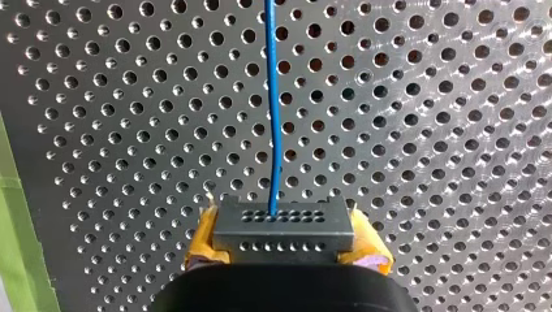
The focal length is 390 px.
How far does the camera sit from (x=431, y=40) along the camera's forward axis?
240mm

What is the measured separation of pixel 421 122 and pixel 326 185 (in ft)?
0.25

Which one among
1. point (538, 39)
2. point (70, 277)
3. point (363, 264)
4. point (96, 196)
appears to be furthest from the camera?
point (70, 277)

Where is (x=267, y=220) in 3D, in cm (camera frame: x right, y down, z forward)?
(-0.3, 1.6, 11.8)

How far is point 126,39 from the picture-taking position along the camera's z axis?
0.808 ft

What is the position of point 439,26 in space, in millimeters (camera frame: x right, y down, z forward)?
(96, -84, 234)

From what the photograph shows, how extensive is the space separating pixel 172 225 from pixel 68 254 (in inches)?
3.63

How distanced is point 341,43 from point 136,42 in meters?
0.13

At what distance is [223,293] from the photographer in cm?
7.6

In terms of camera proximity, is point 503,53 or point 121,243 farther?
point 121,243

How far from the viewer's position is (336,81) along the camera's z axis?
251 mm

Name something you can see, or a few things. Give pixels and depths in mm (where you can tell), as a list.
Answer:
- grey connector [283,225]: 115 mm
- perforated table [422,130]: 266 mm
- blue cable [274,98]

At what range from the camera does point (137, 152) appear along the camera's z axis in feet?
0.91

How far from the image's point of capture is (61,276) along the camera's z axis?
32.4cm

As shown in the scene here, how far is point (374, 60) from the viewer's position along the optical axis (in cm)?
24.5

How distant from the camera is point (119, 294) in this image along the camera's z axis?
328 millimetres

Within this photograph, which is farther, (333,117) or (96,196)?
(96,196)

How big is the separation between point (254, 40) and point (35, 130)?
6.53 inches
